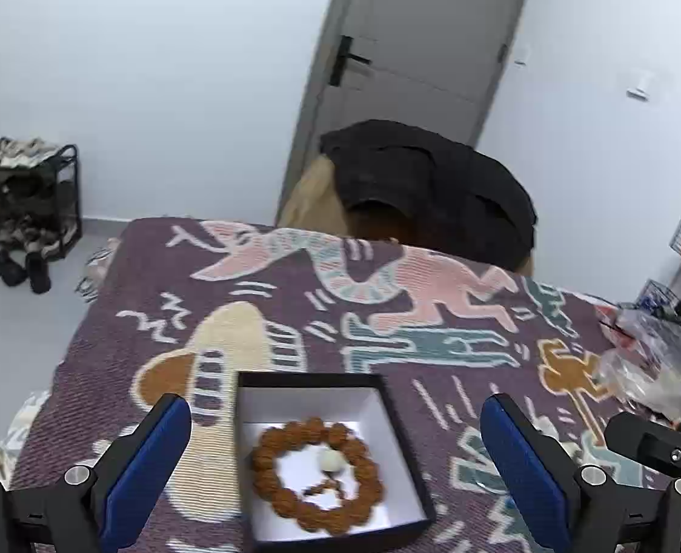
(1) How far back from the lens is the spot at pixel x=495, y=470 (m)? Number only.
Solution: 0.271
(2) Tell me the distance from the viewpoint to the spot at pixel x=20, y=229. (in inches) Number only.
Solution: 49.5
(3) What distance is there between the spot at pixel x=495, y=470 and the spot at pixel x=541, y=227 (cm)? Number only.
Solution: 123.8
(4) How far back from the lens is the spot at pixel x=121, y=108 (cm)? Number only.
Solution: 131.1
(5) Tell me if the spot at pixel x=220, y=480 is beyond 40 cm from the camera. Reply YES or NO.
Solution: NO
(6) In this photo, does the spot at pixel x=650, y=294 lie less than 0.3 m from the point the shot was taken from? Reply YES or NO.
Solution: NO
